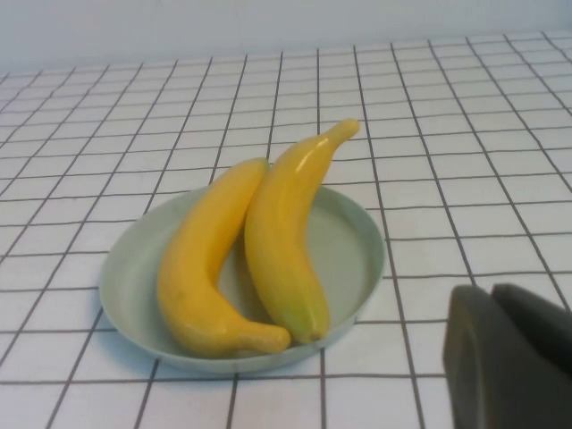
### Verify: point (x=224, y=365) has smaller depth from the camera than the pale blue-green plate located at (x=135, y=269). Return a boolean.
True

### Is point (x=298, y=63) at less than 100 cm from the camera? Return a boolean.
True

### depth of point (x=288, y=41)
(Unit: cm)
~76 cm

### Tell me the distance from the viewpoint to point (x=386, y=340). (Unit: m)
~0.32 m

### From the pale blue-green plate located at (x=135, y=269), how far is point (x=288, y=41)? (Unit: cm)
~49 cm

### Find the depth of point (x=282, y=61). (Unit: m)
~0.74 m

